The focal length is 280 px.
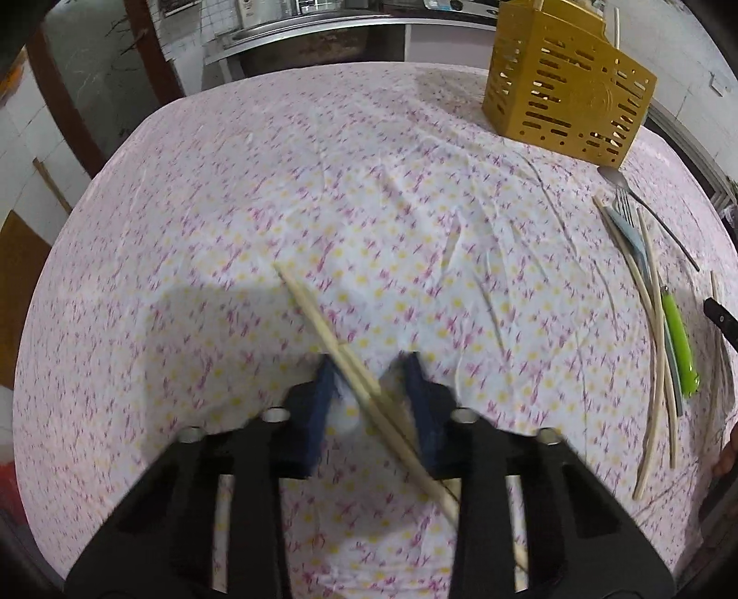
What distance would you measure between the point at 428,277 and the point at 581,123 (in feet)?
0.724

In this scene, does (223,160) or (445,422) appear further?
(223,160)

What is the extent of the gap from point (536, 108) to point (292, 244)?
0.227 metres

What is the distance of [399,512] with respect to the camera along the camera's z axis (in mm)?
93

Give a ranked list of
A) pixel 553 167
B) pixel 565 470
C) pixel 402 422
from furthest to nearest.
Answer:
pixel 553 167, pixel 402 422, pixel 565 470

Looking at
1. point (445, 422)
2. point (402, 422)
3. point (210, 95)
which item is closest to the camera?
point (445, 422)

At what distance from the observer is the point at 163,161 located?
0.213m

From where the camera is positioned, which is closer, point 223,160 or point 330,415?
point 330,415

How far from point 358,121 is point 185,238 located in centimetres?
16.8

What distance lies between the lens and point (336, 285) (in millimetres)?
143

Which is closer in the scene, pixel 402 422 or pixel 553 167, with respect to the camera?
pixel 402 422

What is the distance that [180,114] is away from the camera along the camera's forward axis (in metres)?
0.274

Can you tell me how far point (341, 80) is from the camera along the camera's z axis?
26.7cm

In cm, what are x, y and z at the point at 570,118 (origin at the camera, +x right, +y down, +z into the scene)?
(18.0, -15.5, 16.9)

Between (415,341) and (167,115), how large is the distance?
0.458m

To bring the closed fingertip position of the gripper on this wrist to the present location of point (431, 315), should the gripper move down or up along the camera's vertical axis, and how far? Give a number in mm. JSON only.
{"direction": "up", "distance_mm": 24}

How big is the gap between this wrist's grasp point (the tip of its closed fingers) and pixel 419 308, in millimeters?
37

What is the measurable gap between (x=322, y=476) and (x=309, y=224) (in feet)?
0.437

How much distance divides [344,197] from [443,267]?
0.075 meters

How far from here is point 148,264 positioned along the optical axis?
153 millimetres

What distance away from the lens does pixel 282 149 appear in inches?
7.87

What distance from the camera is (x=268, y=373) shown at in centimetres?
12.3

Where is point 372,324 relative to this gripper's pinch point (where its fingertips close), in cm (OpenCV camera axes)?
(0.2, -2.0, 0.2)

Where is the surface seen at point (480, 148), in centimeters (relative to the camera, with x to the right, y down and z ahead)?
(9.0, -11.7, 19.6)

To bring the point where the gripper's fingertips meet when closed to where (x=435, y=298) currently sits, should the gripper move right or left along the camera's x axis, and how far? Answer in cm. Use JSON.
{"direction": "right", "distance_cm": 3.3}

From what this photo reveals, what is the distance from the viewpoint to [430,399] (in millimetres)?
87

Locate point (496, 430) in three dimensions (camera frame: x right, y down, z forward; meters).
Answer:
(0.036, 0.039, 0.068)
